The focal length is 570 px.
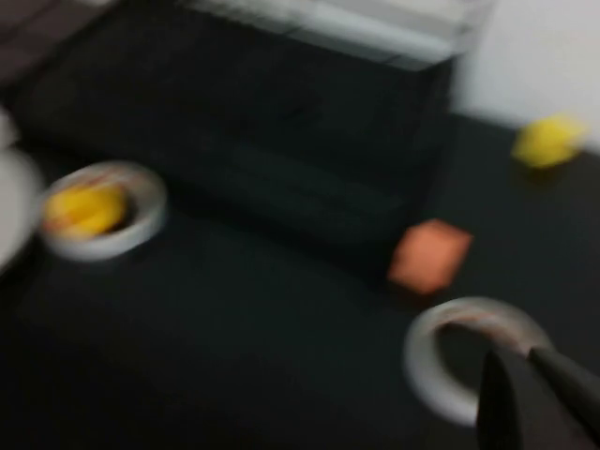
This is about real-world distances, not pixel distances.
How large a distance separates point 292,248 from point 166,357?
0.462 ft

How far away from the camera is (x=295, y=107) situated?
0.590 m

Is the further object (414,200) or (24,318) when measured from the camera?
(414,200)

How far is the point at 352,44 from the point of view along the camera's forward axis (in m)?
0.661

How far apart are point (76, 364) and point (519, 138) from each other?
48.3cm

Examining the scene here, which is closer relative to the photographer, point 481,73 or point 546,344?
point 546,344

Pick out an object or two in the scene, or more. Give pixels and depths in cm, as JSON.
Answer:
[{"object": "tape roll", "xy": [469, 360], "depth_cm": 44.0}]

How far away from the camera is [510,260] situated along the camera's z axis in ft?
1.656

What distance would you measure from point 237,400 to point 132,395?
7.4cm

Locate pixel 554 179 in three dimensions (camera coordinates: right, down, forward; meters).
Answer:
(0.256, -0.058, 0.573)

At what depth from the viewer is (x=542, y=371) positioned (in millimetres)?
103

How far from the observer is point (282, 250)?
0.489 m

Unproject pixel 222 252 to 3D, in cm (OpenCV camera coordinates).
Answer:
(-6.4, 1.3, 48.4)

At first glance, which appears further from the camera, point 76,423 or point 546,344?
point 546,344

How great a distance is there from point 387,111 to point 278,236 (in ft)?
0.648

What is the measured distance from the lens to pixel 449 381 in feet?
1.373

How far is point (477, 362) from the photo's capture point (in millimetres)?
440

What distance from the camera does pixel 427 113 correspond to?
0.598 m
